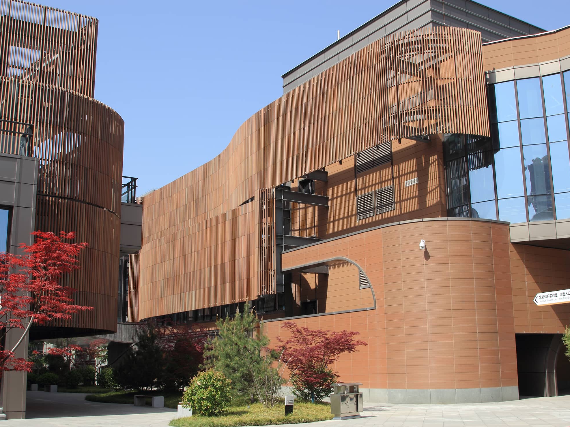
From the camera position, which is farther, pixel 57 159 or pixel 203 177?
pixel 203 177

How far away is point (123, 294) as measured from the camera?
5977cm

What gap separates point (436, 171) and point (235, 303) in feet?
57.5

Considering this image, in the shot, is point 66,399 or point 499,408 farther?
point 66,399

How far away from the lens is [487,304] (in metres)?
26.9

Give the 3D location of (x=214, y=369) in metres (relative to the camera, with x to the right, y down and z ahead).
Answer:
(-2.97, 6.60, 25.08)

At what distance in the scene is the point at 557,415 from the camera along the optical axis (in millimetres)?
20413

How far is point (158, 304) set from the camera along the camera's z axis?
50724mm

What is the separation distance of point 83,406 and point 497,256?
2066 cm

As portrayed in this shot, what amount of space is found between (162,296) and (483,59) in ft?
104

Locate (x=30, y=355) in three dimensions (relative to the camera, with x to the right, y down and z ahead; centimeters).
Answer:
(-1821, 1017, 4223)

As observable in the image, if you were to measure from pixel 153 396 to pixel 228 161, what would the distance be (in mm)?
24770

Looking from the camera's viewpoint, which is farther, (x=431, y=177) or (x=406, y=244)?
(x=431, y=177)

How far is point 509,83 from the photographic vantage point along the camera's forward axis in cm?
3065

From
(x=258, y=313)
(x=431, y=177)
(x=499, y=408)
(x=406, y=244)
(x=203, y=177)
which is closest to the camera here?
(x=499, y=408)

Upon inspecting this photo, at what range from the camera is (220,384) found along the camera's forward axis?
70.6 ft

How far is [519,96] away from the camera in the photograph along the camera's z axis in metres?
30.3

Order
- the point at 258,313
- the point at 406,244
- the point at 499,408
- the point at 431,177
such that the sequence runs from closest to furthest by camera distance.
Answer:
the point at 499,408
the point at 406,244
the point at 431,177
the point at 258,313

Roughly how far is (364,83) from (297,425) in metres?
20.4

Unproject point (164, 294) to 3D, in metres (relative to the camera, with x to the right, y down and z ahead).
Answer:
(-10.02, 6.79, 49.55)

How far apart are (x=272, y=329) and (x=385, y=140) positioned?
12871mm

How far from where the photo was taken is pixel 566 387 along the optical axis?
106 feet

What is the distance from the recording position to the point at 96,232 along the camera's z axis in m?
27.2
